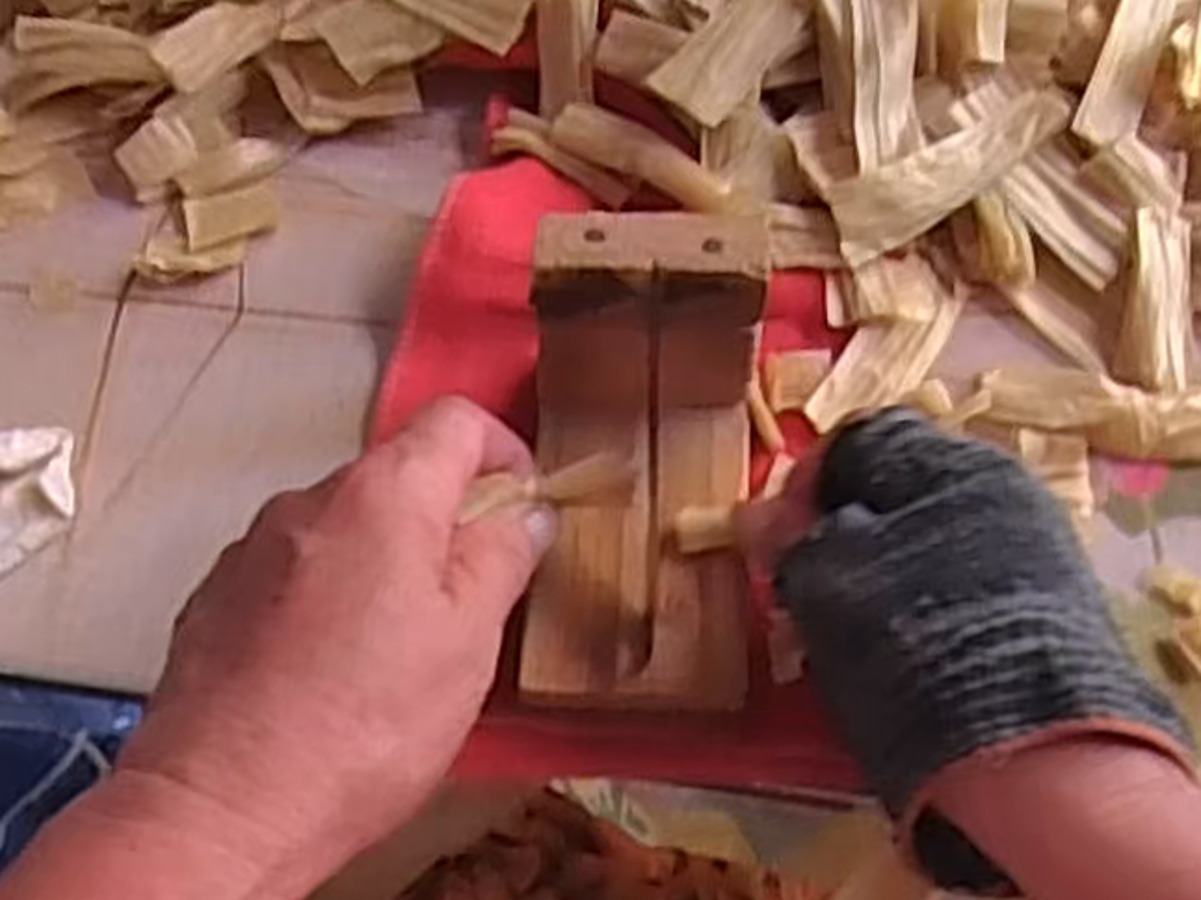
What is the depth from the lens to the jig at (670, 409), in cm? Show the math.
Edge pixels: (651, 212), (630, 708)
Actual size across the line of sight ≈ 12.8 cm
Apparent size = √((651 - 630)² + (708 - 212)²) = 496 px
Focal length ≈ 1370 px
Depth = focal length × actual size / apparent size = 1370 × 12.8 / 496 = 35.4 cm
